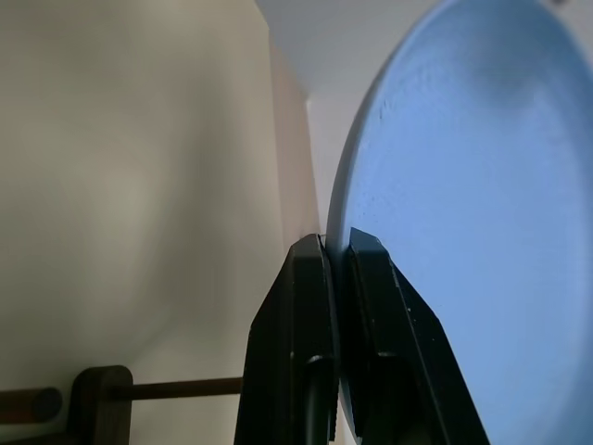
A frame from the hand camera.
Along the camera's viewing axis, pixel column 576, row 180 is 180 millimeters out.
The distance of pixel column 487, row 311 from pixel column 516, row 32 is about 108 millimeters.
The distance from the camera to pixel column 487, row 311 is 144 millimeters.
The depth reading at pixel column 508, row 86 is 148 millimeters.
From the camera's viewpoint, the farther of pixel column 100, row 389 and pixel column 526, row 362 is pixel column 100, row 389.
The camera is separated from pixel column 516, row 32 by 138 millimeters.
